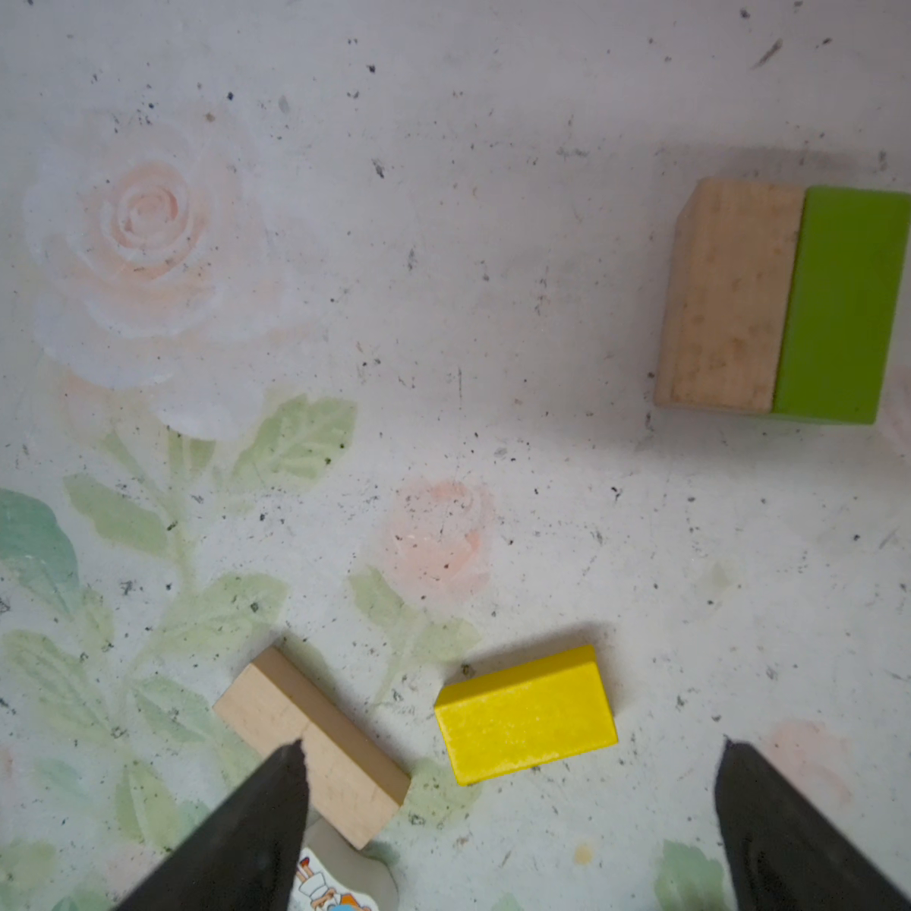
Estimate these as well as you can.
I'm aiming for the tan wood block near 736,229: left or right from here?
Right.
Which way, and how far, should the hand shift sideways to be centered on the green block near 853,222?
Right by 9.7 centimetres.
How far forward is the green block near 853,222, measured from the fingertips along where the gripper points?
9.5 centimetres.
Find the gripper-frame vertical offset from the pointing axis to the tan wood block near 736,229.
Up by 8.2 centimetres.
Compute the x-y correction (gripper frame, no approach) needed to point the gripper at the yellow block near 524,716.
Right by 0.6 centimetres, down by 6.2 centimetres.
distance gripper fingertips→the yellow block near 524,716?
8.9 centimetres.
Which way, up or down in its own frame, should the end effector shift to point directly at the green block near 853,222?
Up.
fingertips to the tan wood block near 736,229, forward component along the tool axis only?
9.6 centimetres.
